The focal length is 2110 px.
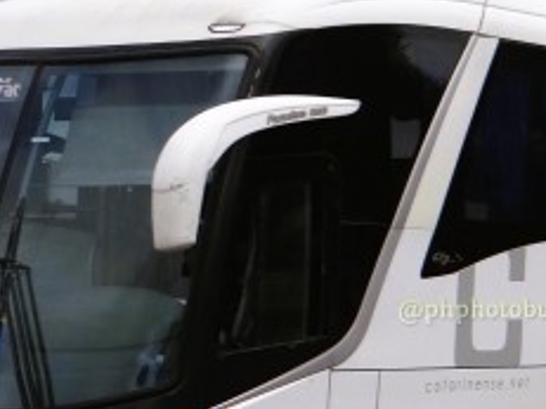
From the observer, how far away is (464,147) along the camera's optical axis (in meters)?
11.5

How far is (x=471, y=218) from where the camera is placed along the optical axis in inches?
454

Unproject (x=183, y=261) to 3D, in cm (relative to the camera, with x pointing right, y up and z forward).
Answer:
(-43, -27, 1011)

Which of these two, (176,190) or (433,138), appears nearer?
(176,190)

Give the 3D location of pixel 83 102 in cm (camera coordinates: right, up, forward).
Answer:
(-94, 51, 1068)

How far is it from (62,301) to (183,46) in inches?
56.6

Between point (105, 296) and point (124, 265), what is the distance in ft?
0.56

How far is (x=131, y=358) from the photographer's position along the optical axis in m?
10.0

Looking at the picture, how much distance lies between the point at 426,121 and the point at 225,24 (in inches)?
52.1

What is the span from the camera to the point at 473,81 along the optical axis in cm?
1159

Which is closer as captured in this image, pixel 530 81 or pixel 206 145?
pixel 206 145

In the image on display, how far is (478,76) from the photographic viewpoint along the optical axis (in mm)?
11625

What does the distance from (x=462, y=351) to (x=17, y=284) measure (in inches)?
102

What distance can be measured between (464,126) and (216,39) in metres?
1.65

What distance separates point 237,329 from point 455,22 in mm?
2352

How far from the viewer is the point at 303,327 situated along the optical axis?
10599 mm

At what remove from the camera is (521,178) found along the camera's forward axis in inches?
465

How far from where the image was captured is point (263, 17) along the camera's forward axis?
10.6 meters

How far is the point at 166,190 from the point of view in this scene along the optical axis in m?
9.26

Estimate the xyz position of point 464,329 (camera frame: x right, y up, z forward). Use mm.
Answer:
(1046, -686, 11493)
